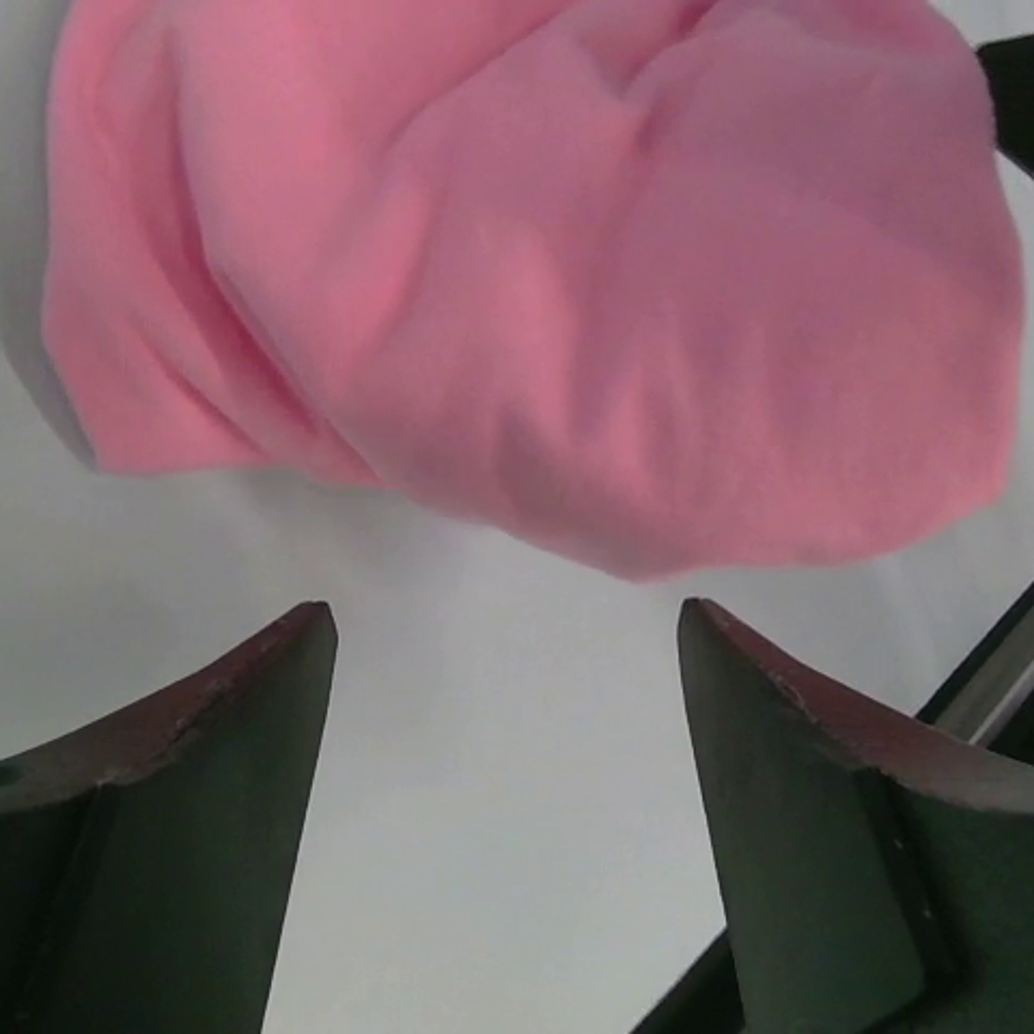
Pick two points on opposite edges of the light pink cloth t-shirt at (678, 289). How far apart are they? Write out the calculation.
True size ~ 18.9 cm
Edges: (46, 289), (1022, 289)
Size in the image = 1022 - 46 = 976 px
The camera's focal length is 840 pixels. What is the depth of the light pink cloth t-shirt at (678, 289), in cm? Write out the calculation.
Depth = focal length * true size / size in the image = 840 * 18.9 / 976 = 16.3 cm
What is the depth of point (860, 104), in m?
0.157
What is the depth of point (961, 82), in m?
0.155
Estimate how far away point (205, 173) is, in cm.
16.3
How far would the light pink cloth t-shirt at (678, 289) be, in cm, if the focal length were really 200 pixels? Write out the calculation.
Depth = focal length * true size / size in the image = 200 * 18.9 / 976 = 3.9 cm
